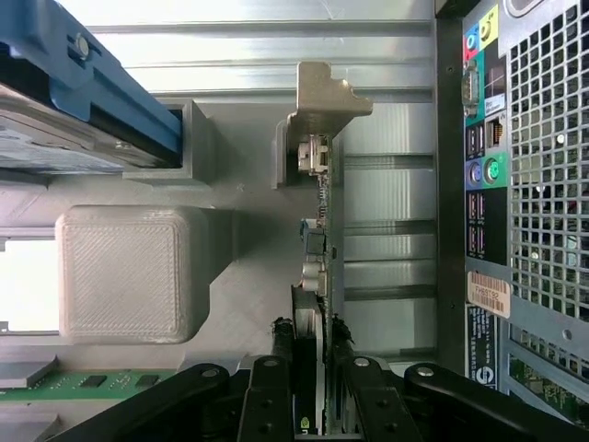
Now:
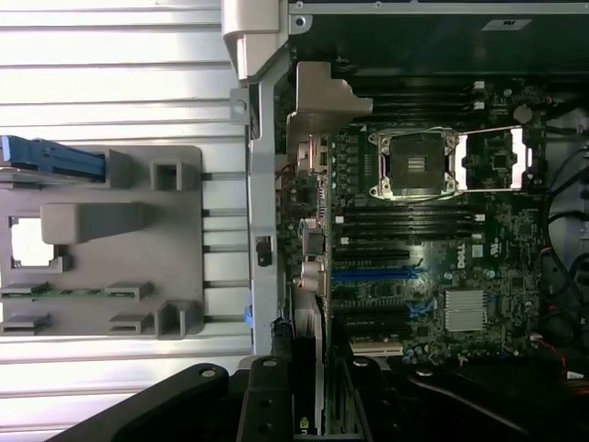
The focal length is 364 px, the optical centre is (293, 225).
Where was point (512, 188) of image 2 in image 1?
out of view
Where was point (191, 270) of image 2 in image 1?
hidden
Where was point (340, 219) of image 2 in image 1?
out of view
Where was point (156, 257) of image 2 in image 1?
[261, 310]
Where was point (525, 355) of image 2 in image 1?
out of view
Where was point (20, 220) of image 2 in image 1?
[9, 244]
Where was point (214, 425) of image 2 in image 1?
on the gripper
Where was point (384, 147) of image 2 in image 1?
out of view
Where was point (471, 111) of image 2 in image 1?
out of view
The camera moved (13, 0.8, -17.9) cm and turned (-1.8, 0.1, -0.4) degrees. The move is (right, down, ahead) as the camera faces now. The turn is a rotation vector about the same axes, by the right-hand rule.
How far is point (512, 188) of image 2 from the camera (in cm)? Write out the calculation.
Same point in image 1: out of view, so can't triangulate
Depth by eye ≈ 34.3 cm
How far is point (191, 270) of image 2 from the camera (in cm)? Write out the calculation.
Same point in image 1: hidden, so can't triangulate
Depth by eye ≈ 39.9 cm
